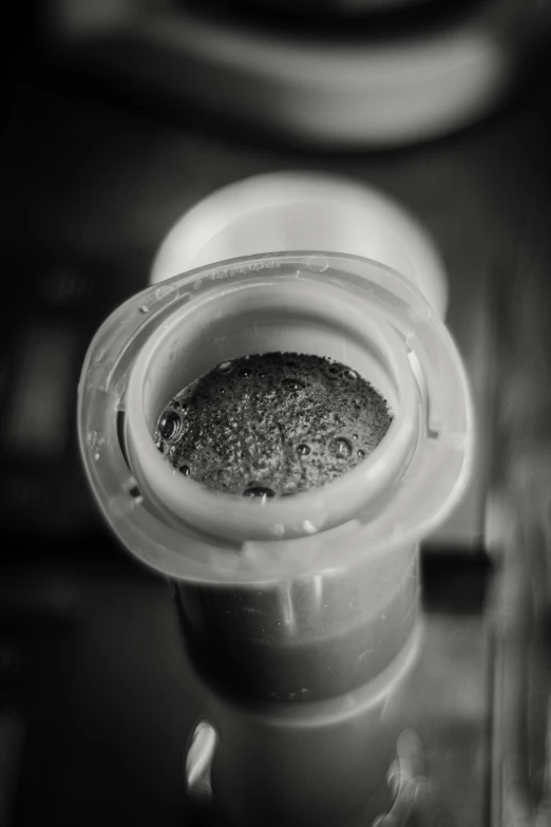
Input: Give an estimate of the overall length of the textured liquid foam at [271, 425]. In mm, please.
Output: 61 millimetres.
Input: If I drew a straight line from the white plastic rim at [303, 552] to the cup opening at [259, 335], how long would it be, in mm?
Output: 71 millimetres.
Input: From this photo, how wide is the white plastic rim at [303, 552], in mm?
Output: 95 millimetres.
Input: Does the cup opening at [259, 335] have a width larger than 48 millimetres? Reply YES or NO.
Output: YES.
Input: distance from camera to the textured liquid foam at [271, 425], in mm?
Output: 322 millimetres.
